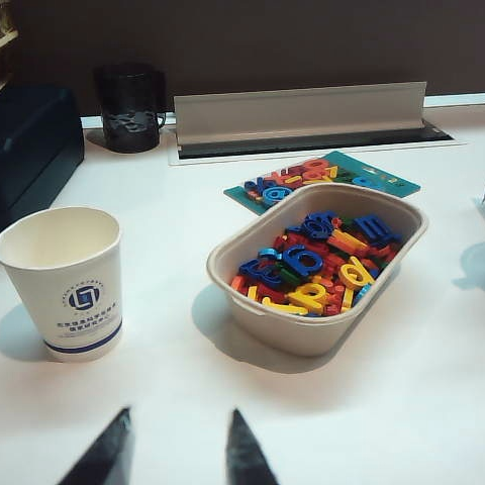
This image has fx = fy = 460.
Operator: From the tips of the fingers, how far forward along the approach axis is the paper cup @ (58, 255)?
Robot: approx. 0.208 meters
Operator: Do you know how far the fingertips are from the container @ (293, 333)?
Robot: approx. 0.197 meters
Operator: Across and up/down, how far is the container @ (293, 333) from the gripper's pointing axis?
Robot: right 0.050 meters and down 0.108 meters
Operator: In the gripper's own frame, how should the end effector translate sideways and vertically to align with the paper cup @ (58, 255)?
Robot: left 0.108 meters and down 0.082 meters
